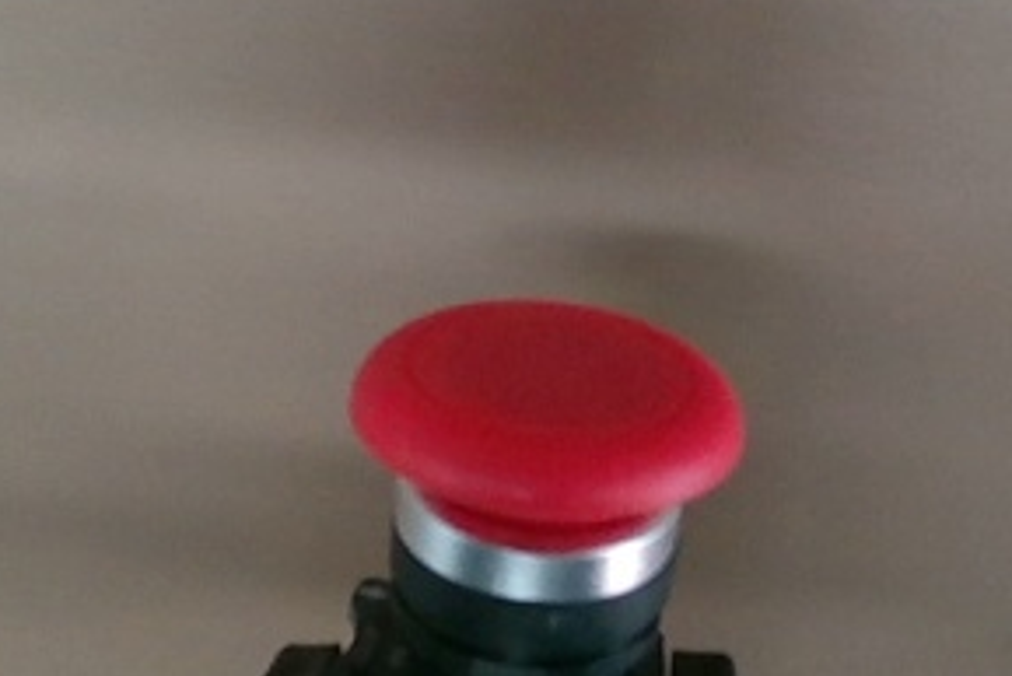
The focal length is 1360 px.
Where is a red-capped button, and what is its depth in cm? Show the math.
Pixel: (548, 425)
Edges: (355, 425), (744, 425)
Size in the image = 744 - 355 = 389 px
True size ≈ 3.7 cm
Depth = focal length × true size / size in the image = 1360 × 3.7 / 389 = 12.9 cm
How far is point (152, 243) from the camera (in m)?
0.230
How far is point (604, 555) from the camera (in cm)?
12.4
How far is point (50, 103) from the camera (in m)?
0.225
